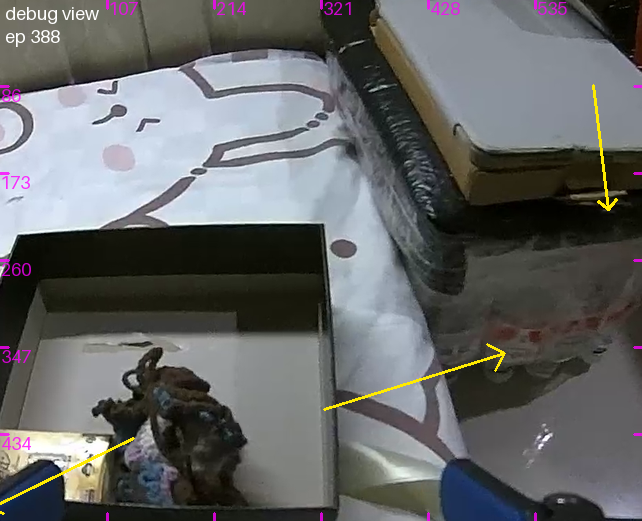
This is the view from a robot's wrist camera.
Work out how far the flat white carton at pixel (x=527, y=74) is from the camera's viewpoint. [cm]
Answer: About 38.5 centimeters from the camera.
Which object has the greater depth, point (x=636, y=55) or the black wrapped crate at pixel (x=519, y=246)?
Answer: Farther: point (x=636, y=55)
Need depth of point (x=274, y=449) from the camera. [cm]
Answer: It's about 31.9 centimeters away.
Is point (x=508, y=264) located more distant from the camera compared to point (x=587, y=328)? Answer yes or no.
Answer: no
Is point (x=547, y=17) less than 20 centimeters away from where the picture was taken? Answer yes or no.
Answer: no
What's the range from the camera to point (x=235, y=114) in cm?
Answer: I'd estimate 54.9 centimeters.
